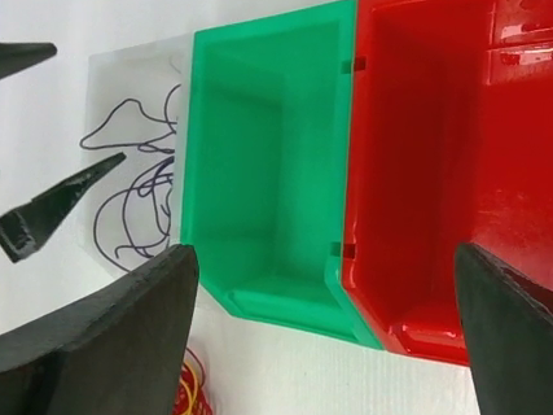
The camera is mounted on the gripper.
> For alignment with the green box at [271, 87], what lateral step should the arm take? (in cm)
With respect to the gripper tips, the lateral displacement of the green box at [271, 87] is 3.6 centimetres left.
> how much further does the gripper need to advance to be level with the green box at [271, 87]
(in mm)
The forward offset of the green box at [271, 87] from the gripper's fingertips along the gripper's pointing direction is 211 millimetres.
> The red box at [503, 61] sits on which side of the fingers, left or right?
Horizontally, the red box at [503, 61] is offset from the gripper to the right.
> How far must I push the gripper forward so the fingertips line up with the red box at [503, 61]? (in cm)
In the gripper's forward direction, the gap from the tips to the red box at [503, 61] measures 16.3 centimetres.
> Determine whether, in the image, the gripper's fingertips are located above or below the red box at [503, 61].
In the image, the gripper's fingertips are below the red box at [503, 61].
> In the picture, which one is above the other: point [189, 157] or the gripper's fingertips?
Point [189, 157] appears above the gripper's fingertips in the picture.
